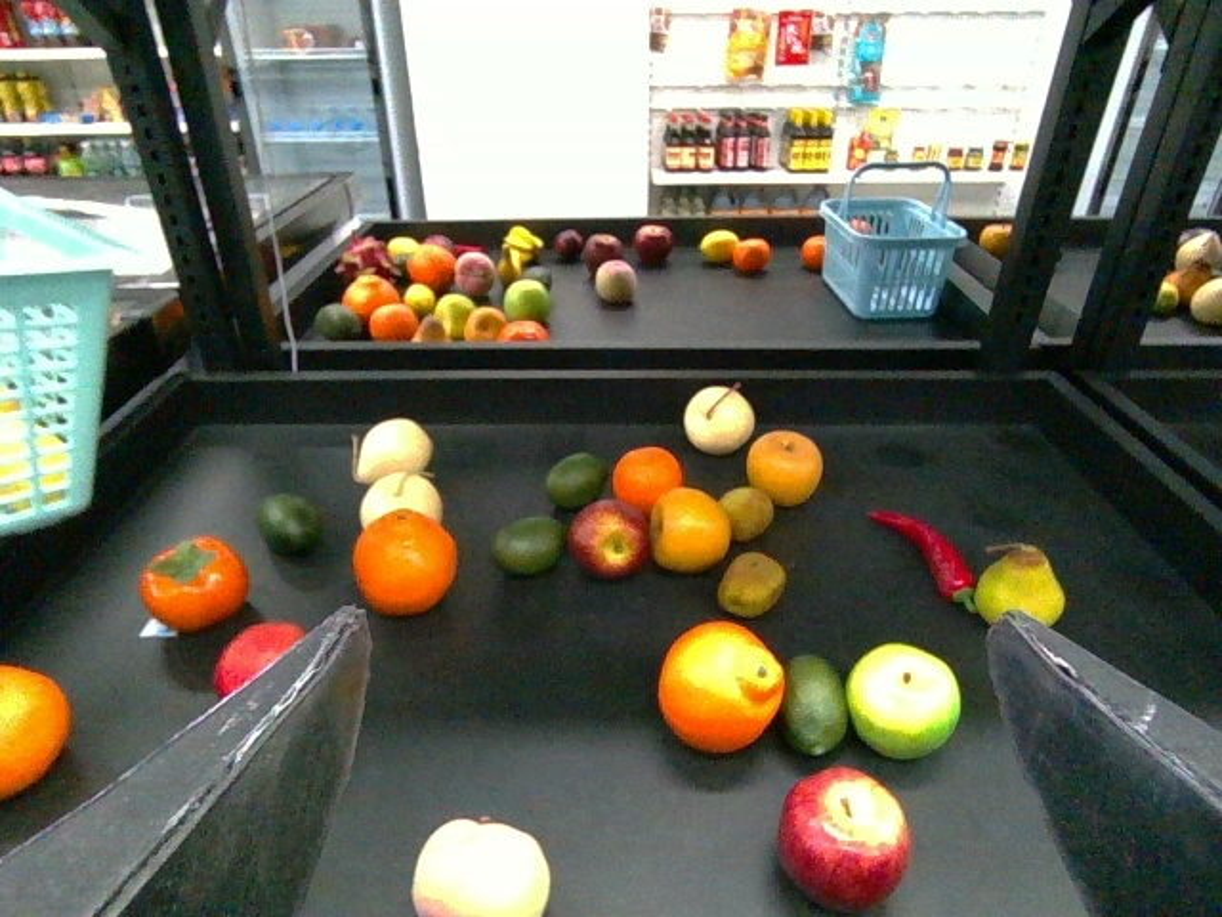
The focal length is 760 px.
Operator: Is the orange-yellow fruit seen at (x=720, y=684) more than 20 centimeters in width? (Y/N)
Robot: N
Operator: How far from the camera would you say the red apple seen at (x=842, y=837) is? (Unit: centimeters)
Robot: 46.5 centimeters.
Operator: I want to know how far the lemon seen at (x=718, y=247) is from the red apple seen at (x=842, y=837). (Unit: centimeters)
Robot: Around 141.8 centimeters, point to point.
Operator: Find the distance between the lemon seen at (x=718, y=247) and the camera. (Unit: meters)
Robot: 1.685 meters, roughly.
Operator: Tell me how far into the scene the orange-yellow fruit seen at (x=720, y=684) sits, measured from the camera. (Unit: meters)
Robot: Roughly 0.553 meters.
